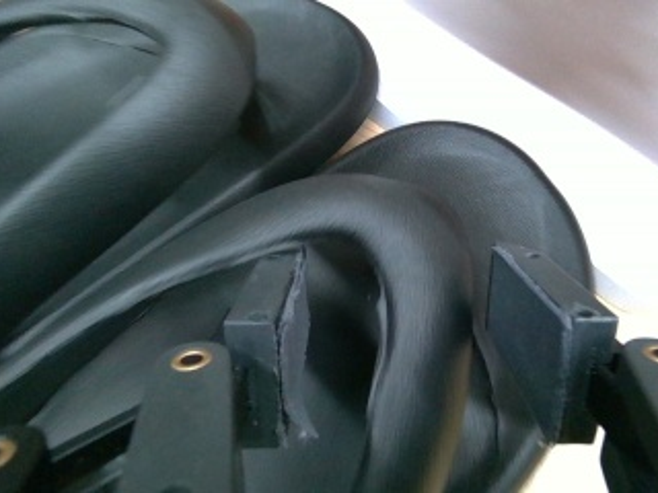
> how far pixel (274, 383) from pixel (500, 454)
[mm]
64 mm
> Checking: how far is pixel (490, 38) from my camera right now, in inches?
8.2 in
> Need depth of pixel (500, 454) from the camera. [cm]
10.2 cm
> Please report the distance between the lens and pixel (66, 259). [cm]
11.4 cm
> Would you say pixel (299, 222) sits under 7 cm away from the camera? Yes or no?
No
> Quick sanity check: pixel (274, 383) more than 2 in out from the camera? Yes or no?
Yes
